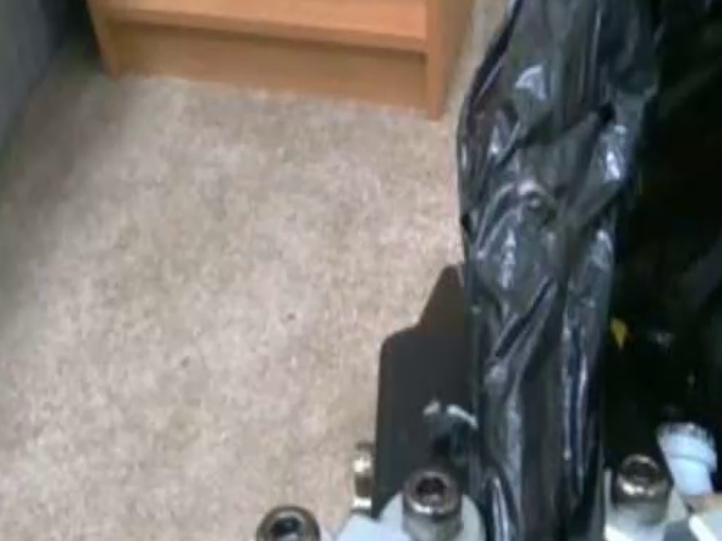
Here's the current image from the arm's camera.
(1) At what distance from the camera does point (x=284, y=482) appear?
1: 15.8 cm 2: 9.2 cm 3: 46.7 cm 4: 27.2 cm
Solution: 3
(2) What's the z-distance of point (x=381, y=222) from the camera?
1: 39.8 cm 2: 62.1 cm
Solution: 2
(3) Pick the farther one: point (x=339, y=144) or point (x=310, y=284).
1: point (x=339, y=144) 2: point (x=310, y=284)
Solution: 1
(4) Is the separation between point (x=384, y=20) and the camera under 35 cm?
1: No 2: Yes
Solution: 1
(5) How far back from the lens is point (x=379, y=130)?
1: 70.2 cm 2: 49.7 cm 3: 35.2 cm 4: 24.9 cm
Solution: 1
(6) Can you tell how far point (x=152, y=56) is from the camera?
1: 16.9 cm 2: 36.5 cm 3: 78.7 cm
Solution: 3
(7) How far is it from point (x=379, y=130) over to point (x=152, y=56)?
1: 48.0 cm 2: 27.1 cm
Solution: 2
